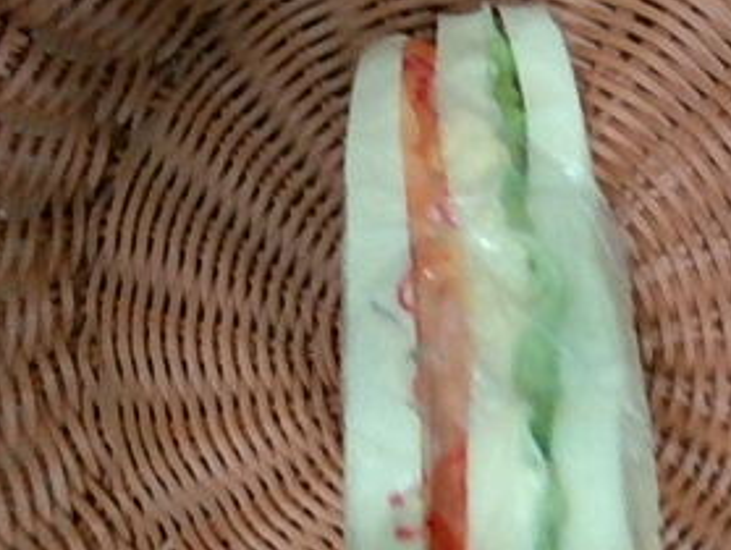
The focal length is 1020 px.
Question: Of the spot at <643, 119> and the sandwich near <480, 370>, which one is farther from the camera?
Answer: spot at <643, 119>

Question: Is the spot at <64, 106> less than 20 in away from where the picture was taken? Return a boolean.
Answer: true

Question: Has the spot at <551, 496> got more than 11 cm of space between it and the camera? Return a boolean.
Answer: true

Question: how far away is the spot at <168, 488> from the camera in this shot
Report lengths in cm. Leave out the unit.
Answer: 28.3

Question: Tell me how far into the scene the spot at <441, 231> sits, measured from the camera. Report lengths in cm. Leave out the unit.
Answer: 18.0

